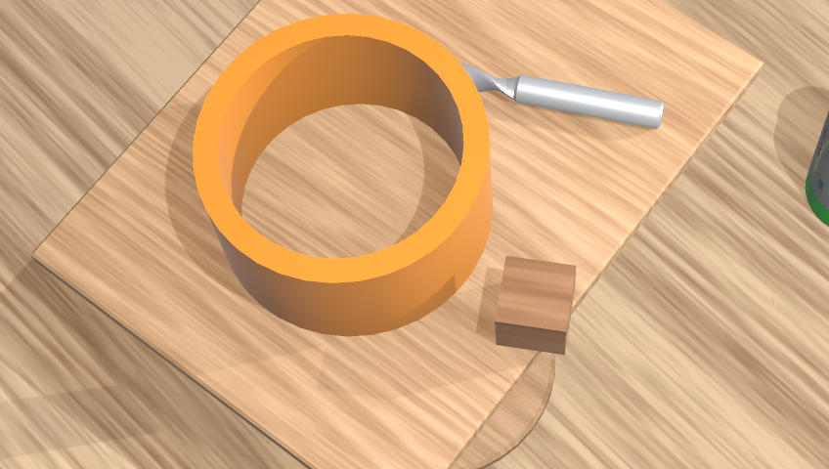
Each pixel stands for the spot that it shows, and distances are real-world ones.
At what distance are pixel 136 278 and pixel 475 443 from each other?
0.768 ft

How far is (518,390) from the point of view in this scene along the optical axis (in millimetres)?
782

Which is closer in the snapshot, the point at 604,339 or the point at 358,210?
the point at 358,210

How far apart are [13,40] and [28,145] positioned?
0.059 meters

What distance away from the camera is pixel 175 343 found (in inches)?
22.74

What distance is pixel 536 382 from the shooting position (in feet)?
2.569

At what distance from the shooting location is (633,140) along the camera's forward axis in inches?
23.44

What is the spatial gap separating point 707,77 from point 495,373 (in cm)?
12.7

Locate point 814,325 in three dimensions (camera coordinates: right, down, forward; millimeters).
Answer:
(178, 41, 794)

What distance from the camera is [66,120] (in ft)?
2.811

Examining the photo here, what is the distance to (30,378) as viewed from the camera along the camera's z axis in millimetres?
807

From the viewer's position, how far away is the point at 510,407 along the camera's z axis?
30.68 inches

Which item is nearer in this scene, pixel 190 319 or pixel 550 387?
pixel 190 319

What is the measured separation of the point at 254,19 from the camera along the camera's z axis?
2.042 feet

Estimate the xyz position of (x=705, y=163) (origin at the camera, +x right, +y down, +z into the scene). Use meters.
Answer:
(0.135, -0.033, 0.827)

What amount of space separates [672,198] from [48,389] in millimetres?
297

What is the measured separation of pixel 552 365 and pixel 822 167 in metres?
0.146

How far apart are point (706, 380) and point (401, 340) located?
0.254 metres

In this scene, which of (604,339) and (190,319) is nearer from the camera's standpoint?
(190,319)

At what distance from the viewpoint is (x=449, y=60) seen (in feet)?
1.827

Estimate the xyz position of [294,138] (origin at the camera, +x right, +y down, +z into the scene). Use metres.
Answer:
(-0.041, -0.033, 0.603)
